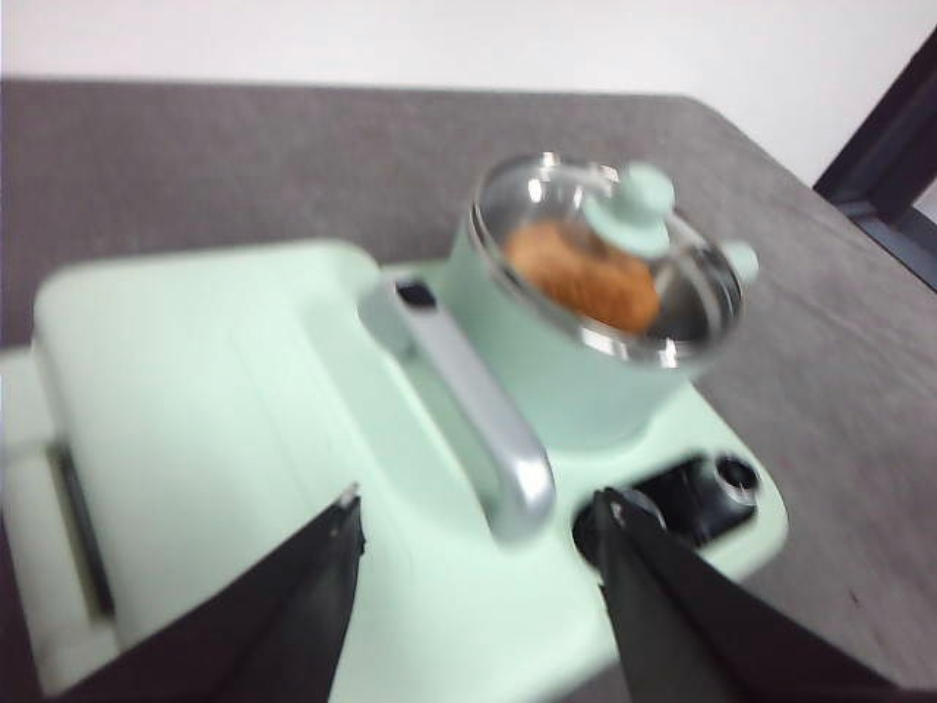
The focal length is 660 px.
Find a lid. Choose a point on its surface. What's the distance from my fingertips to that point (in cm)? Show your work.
Where the fingertips would meet: pixel (484, 512), depth: about 12.3 cm
Lid: pixel (587, 240), depth: about 35.5 cm
Ahead = object depth - fingertip depth = 35.5 - 12.3 = 23.2 cm
Right of the fingertips: about 5.7 cm
Down from the fingertips: about -8.9 cm
Straight-line distance = sqrt(ahead^2 + right^2 + down^2) = sqrt(23.2^2 + 5.7^2 + (-8.9)^2) = 25.5 cm
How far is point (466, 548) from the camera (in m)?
0.269
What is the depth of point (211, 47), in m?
0.584
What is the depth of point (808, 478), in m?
0.511
